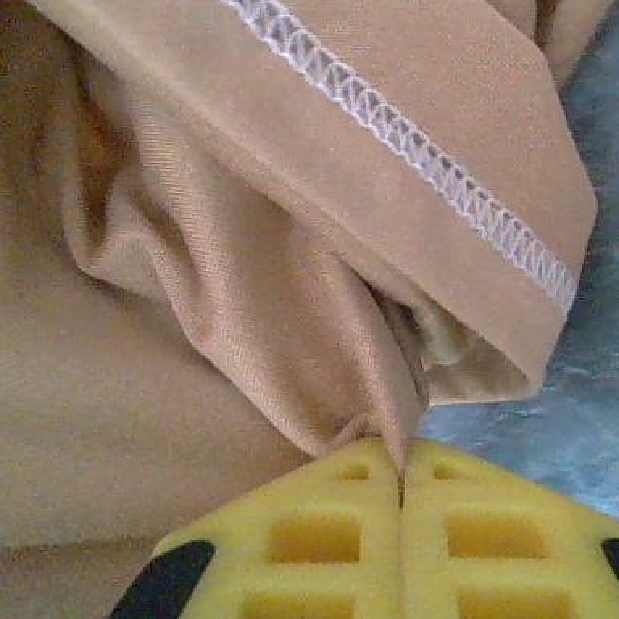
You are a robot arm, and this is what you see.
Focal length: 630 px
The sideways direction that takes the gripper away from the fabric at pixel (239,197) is right.
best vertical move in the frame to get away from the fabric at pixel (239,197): down
